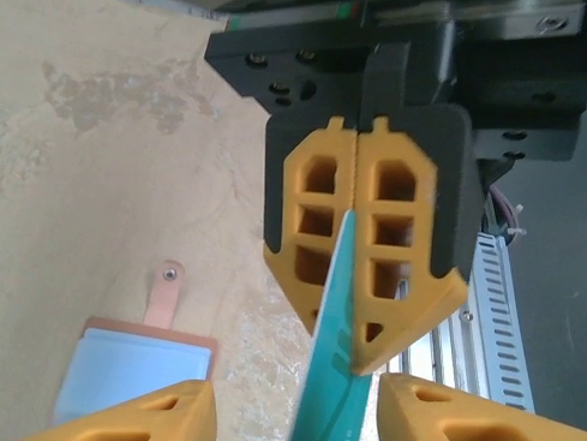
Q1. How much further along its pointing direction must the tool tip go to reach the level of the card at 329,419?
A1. 0.010m

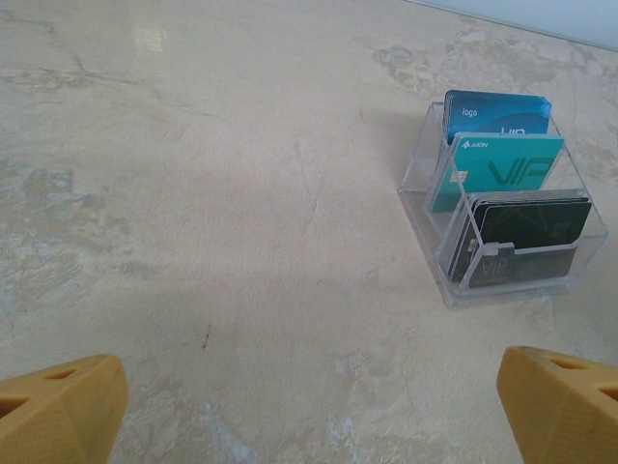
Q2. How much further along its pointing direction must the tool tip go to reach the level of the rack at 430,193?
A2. 0.166m

